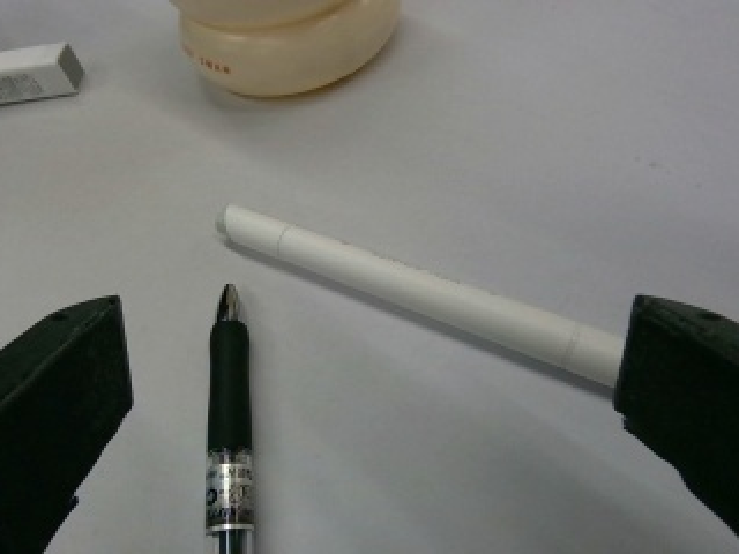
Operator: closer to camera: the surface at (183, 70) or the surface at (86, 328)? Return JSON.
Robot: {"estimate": "surface at (86, 328)"}
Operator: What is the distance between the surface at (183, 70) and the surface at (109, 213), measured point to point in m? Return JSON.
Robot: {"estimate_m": 0.095}
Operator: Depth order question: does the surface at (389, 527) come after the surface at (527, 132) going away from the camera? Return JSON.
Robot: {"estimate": false}
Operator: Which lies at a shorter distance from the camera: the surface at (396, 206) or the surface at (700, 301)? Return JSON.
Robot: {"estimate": "surface at (700, 301)"}
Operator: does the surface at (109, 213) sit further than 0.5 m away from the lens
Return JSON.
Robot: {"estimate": false}
